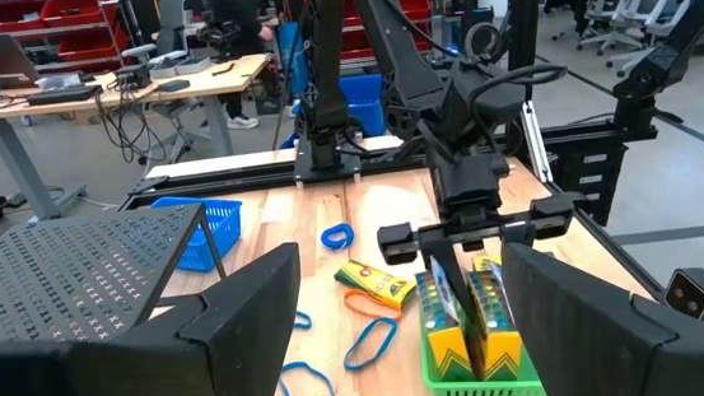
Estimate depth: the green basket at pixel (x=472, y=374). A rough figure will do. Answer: It's about 35 cm away.
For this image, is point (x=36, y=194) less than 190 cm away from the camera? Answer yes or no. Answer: No.
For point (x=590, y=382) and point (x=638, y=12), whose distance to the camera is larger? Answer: Point (x=638, y=12) is the farther one.
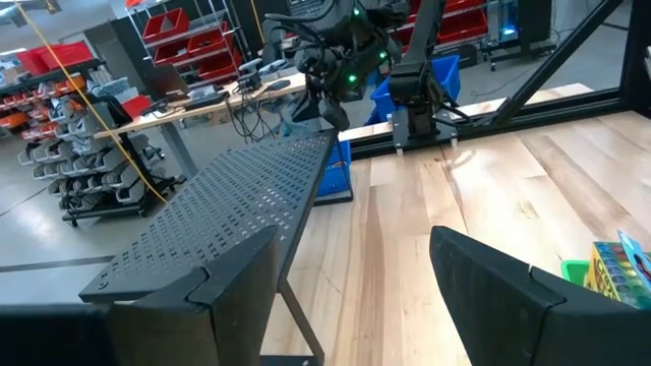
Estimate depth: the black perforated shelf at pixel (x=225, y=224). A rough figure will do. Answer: It's about 36 cm away.
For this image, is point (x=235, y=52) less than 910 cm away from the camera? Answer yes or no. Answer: Yes.
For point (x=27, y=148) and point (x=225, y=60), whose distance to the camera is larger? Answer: Point (x=225, y=60) is the farther one.
